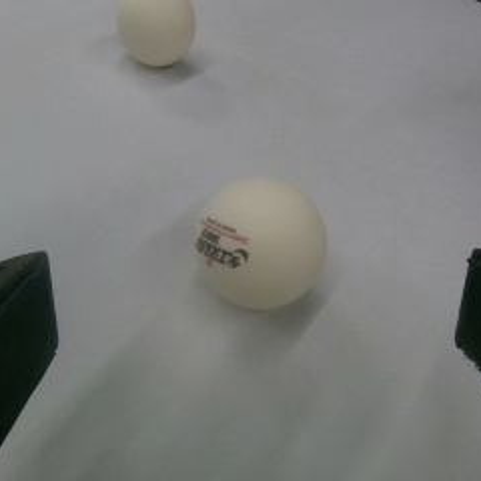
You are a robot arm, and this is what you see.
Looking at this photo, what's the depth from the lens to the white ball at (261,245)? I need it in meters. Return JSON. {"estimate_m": 0.116}
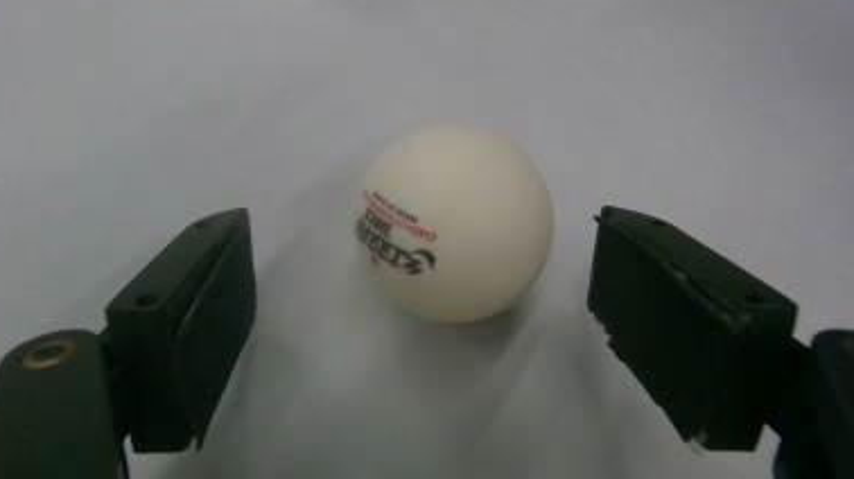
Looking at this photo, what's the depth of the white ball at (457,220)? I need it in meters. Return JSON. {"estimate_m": 0.084}
